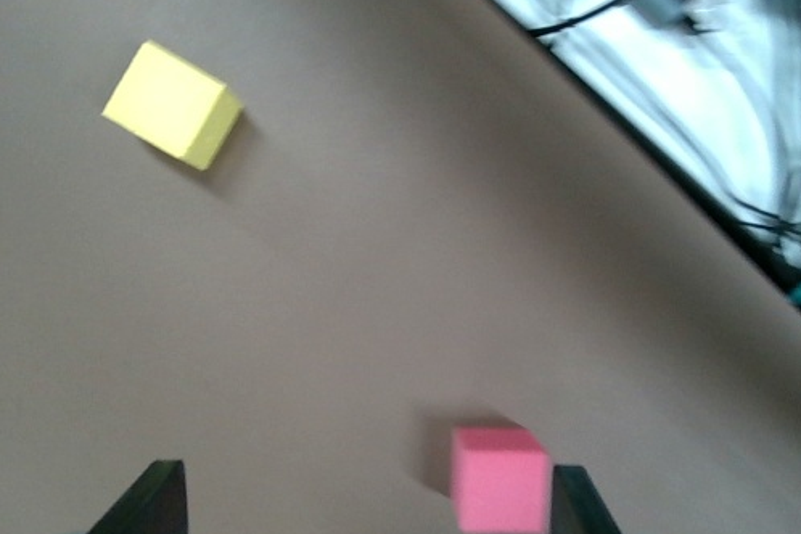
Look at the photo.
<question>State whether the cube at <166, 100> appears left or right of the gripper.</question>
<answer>left</answer>
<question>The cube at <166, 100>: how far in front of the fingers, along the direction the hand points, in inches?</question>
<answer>11.4 in</answer>
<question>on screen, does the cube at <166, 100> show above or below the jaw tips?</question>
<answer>above</answer>
